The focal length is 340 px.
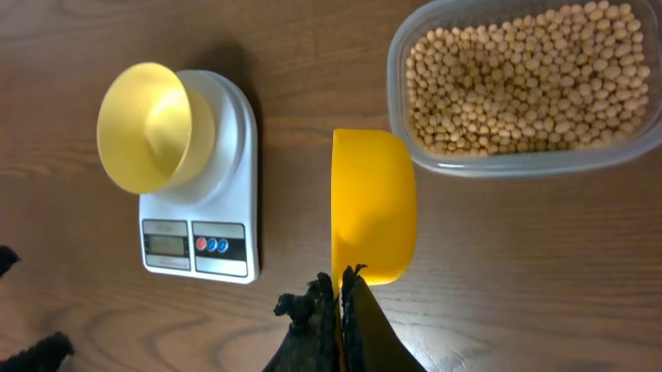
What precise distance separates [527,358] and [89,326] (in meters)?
0.507

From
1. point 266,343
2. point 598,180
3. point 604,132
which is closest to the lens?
point 604,132

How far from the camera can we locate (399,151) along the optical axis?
11.8cm

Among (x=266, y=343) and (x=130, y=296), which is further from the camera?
(x=130, y=296)

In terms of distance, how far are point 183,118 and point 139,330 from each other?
270 mm

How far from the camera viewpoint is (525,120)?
21.6 centimetres

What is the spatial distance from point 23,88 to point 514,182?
27.06 inches

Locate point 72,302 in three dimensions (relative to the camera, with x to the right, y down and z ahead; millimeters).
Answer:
(-348, 162, 454)

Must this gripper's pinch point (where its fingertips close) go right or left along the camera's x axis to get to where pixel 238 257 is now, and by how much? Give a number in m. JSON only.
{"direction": "left", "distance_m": 0.089}

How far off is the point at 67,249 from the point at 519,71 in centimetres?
56.9

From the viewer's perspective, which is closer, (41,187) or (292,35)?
(292,35)

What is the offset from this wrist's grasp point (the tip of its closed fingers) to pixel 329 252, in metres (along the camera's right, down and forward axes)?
(0.002, 0.030, 0.224)

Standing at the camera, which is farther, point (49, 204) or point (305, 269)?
point (49, 204)

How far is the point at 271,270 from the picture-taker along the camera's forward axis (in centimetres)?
34.2

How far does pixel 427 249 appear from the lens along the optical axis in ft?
0.940

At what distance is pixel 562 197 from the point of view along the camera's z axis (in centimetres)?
25.2

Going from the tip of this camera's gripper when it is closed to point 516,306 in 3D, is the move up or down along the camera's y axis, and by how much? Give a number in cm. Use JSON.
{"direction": "down", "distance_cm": 6.1}

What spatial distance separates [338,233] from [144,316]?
1.319 feet

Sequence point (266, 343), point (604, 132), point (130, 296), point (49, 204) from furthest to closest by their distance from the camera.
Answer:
point (49, 204), point (130, 296), point (266, 343), point (604, 132)

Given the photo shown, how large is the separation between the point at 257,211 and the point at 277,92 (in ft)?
0.410

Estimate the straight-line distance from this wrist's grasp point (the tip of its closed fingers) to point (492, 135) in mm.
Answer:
184

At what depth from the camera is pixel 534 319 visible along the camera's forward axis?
25.5cm

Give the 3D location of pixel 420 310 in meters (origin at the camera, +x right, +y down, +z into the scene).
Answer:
(0.079, 0.108, 0.287)

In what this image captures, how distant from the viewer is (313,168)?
1.078 ft

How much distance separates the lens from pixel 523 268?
0.259 m

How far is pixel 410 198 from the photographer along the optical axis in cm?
11.2

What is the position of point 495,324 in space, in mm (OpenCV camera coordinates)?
(134, 112, 265)
